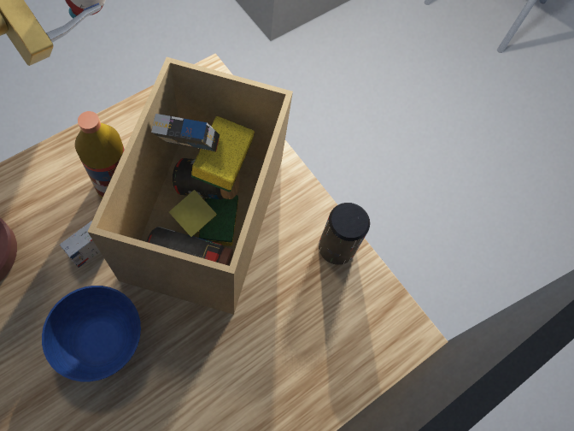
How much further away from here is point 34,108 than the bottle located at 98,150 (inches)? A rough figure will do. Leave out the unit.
50

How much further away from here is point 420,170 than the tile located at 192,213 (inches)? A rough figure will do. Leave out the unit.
48

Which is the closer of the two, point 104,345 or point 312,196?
point 104,345

